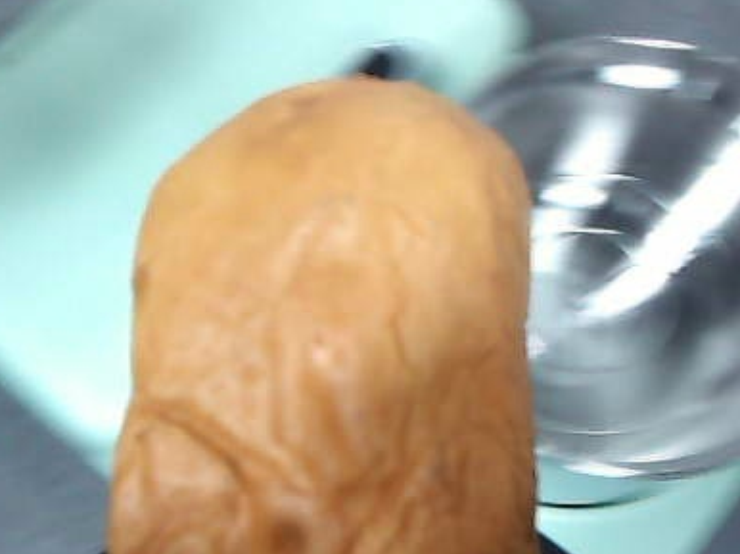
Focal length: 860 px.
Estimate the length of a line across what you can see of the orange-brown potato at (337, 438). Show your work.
Actual span ≈ 4.3 cm
Opposite edges: (117, 438), (531, 438)
Span in pixels = 531 - 117 = 414 px
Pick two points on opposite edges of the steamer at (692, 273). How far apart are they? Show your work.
Actual span ≈ 14.9 cm
Opposite edges: (648, 38), (729, 464)
Span in pixels = √((729 - 648)² + (464 - 38)²) = 434 px
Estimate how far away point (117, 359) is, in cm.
33.1
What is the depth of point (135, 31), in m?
0.38
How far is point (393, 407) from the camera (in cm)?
8.1
